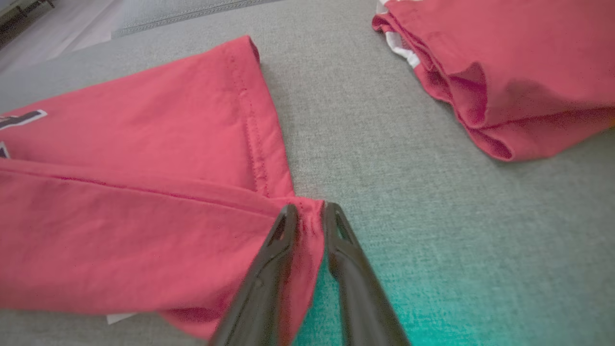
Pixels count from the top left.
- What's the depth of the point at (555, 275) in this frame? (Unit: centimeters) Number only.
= 8.5
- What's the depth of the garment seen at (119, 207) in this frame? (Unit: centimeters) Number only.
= 11.4
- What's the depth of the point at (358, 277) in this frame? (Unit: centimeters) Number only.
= 6.8
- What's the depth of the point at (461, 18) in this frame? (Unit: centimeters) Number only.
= 14.3
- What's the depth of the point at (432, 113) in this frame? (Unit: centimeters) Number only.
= 12.9
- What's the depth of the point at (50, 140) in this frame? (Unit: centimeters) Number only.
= 15.3
